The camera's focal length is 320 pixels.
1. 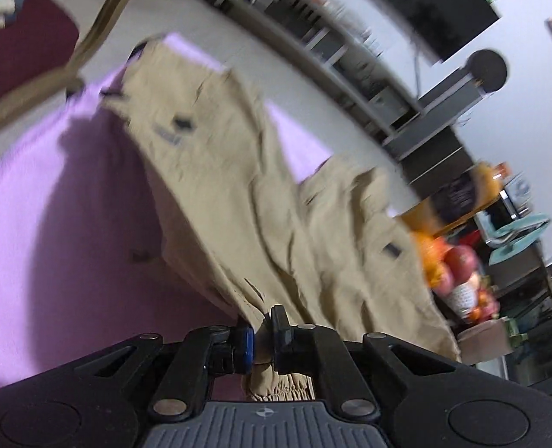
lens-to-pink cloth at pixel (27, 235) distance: 20 cm
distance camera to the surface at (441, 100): 214 cm
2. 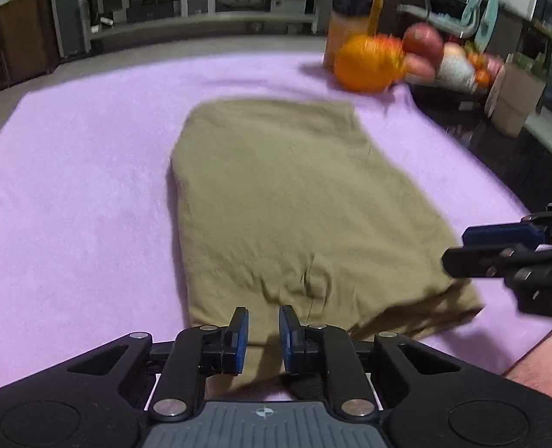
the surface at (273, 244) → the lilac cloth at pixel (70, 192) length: 22 cm
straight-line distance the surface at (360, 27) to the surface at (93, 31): 209 cm
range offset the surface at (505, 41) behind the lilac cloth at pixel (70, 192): 132 cm
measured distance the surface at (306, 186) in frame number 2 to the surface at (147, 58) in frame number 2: 197 cm
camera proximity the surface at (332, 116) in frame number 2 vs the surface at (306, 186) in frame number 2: the surface at (306, 186) in frame number 2
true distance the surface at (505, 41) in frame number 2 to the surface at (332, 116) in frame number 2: 239 cm
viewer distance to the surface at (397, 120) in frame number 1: 236 cm
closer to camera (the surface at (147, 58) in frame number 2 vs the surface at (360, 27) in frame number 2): the surface at (360, 27) in frame number 2
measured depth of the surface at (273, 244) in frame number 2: 20 cm
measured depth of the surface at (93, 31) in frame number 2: 166 cm
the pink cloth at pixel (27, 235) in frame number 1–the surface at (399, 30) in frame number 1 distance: 260 cm
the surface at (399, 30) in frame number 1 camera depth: 200 cm
